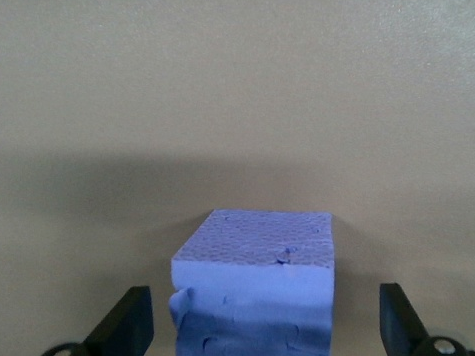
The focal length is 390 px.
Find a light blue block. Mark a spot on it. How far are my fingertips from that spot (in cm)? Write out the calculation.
Where the fingertips would meet: pixel (266, 291), depth ≈ 16.4 cm
Light blue block: pixel (253, 274), depth ≈ 12.7 cm
Forward = object depth - fingertip depth = 12.7 - 16.4 = -3.7 cm
Right of the fingertips ≈ -0.2 cm
Down from the fingertips ≈ -1.9 cm
Total distance = sqrt(forward^2 + right^2 + down^2) = sqrt((-3.7)^2 + (-0.2)^2 + (-1.9)^2) = 4.2 cm
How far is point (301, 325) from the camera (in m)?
0.13
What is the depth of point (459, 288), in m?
0.19
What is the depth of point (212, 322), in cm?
13.0
